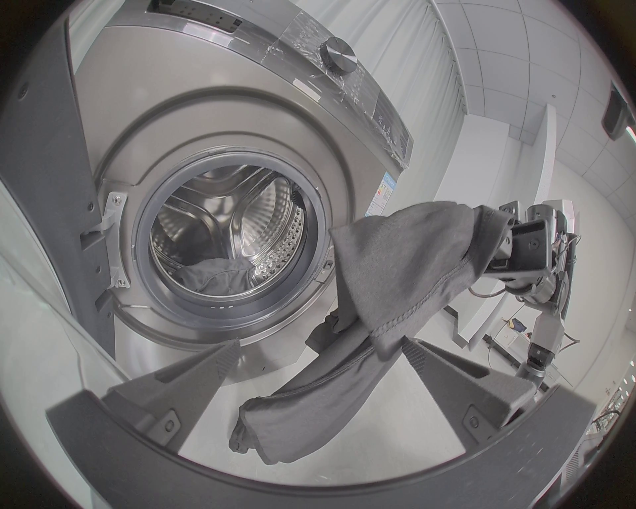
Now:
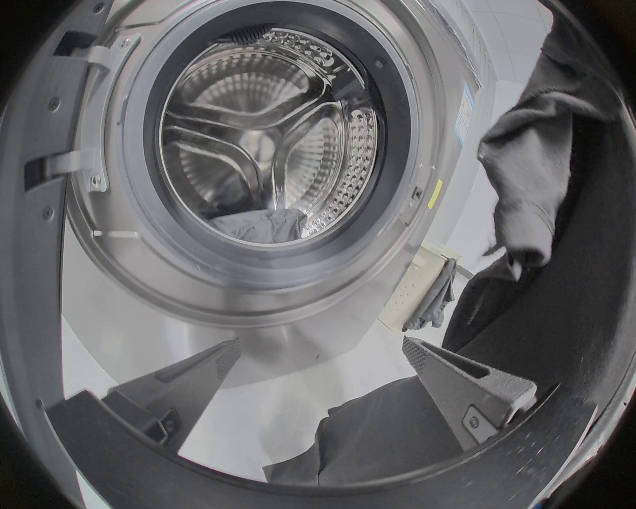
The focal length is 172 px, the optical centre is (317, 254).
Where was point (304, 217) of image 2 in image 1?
[253, 267]
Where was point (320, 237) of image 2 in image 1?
[261, 290]
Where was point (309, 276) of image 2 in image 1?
[249, 320]
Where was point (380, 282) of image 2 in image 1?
[305, 319]
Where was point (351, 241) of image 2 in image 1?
[279, 296]
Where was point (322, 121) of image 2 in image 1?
[275, 179]
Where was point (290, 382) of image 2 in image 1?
[244, 386]
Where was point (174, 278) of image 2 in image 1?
[170, 326]
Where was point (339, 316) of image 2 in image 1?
[275, 341]
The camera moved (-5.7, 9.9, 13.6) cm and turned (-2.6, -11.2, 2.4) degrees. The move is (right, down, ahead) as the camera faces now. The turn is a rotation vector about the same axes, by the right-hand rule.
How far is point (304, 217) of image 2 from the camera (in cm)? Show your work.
In image 1: (253, 267)
Lens distortion: small
Corrected for the turn = (253, 267) rotated by (2.6, 11.2, -2.4) degrees = (290, 261)
Shift in y = 261 - 217 = 44 px
Pixels from centre = 261 - 254 = 7 px
Depth = (focal length × move down - pixels from centre × move ahead) / shift = (172 × 9.9 - 7 × 13.6) / 44 = (1702.8 - 95.2) / 44 = 1607.6 / 44 = 36.5 cm
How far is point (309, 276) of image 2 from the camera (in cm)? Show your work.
In image 1: (249, 320)
Lens distortion: too large to triangulate
Depth ≈ 22.2 cm
